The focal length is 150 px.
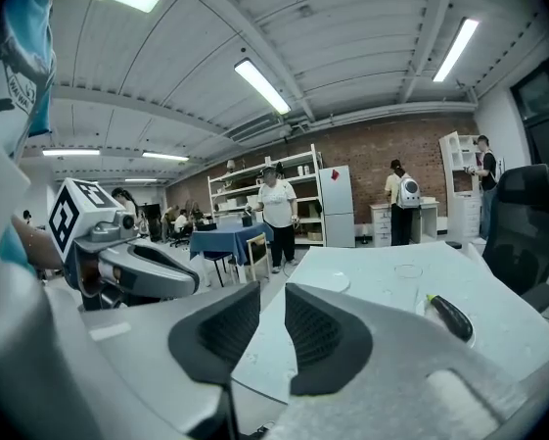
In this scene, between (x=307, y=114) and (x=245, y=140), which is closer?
(x=307, y=114)

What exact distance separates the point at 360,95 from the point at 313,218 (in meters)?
2.59

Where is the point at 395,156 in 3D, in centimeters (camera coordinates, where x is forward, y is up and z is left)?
(227.8, 121.9, -240.4)

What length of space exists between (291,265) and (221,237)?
128.5 centimetres

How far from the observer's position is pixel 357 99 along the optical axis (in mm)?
2135

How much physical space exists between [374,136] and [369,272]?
316.1 cm

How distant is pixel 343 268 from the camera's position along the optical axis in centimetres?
54.2

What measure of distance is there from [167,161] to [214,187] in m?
1.84

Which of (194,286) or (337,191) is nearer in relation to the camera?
(194,286)

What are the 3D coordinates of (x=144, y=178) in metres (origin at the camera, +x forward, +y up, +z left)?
(4.259, 1.457, 4.817)

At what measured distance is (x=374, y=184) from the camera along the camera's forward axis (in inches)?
102.07

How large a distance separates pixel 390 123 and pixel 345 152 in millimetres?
1150

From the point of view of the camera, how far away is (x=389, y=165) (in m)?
2.37

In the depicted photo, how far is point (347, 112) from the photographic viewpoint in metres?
2.61

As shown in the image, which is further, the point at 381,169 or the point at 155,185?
the point at 155,185

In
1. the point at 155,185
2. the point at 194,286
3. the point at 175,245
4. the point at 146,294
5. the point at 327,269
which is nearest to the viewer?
the point at 146,294

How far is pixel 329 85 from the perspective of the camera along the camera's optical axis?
5.928ft

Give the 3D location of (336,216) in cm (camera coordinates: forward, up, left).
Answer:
(252.7, 6.3, -110.2)

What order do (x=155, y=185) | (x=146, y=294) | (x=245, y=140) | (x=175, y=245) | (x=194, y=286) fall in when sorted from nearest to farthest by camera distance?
(x=146, y=294)
(x=194, y=286)
(x=245, y=140)
(x=175, y=245)
(x=155, y=185)

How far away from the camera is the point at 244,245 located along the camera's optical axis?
4.931ft

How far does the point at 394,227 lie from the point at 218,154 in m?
4.92

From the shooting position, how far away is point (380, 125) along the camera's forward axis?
2.29 metres

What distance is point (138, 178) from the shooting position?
4079 mm
